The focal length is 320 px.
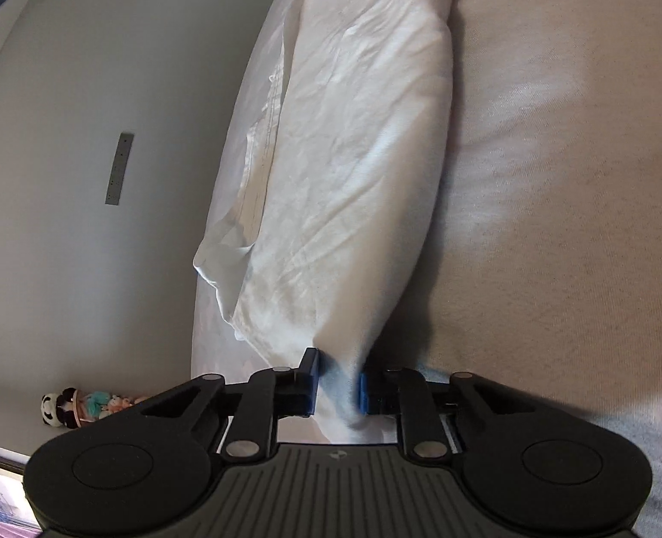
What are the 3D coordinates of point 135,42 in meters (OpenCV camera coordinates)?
(-1.233, -1.435, 1.348)

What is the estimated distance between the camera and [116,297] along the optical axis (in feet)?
5.278

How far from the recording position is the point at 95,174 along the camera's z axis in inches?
57.03

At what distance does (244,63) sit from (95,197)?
1.222 m

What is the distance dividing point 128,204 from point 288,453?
1955 mm

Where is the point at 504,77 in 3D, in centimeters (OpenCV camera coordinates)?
(5.9, -6.6, 8.3)

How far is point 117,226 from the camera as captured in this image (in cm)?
156.2

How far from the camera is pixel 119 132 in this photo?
4.794 ft

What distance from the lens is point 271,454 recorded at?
6.0 cm

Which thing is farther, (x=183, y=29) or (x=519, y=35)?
(x=183, y=29)

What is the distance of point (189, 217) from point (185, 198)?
0.385 ft

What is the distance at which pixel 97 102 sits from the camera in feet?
4.432

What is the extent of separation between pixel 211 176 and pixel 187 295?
2.367ft

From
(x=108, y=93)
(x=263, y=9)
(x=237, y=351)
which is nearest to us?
(x=237, y=351)

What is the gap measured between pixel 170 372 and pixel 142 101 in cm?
170.5

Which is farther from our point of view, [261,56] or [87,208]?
[87,208]

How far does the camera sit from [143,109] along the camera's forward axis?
1.493m

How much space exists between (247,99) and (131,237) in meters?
1.389

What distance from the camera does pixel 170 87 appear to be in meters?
1.528

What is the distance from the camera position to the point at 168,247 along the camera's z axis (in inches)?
67.13

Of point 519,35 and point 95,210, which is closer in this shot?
point 519,35

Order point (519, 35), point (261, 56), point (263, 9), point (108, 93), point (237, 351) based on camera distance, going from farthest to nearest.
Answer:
point (263, 9) > point (108, 93) > point (261, 56) > point (237, 351) > point (519, 35)

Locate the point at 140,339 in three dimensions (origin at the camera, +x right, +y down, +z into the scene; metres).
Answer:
(-1.188, 0.430, 1.702)
